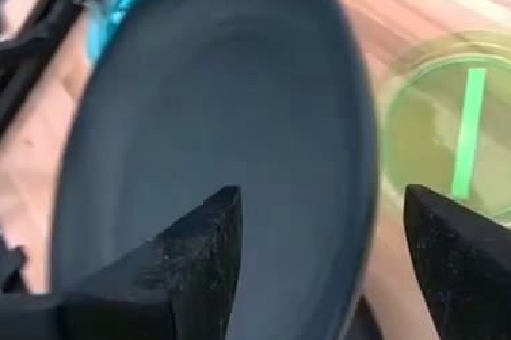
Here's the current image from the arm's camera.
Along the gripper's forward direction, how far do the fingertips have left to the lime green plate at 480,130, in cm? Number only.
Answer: 20.3
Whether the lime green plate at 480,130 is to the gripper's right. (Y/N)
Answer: Y
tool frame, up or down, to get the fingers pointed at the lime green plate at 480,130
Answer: down
